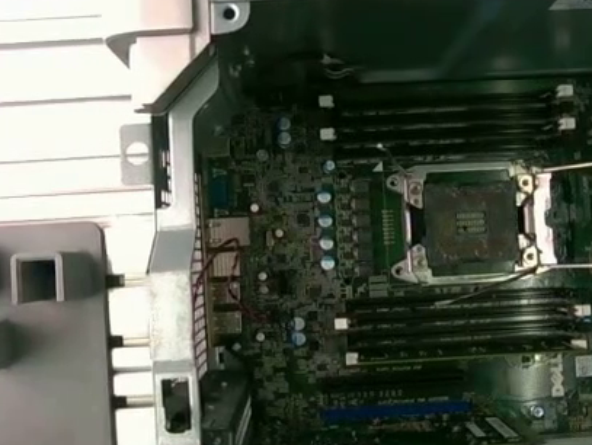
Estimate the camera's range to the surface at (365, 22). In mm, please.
It's about 255mm away.
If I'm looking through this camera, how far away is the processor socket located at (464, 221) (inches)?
Approximately 14in.
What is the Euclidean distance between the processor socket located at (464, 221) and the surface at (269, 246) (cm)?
Around 12cm.
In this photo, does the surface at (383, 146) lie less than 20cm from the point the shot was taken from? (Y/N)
N
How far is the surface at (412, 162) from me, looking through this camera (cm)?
Its depth is about 36cm.
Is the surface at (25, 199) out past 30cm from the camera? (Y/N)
Y
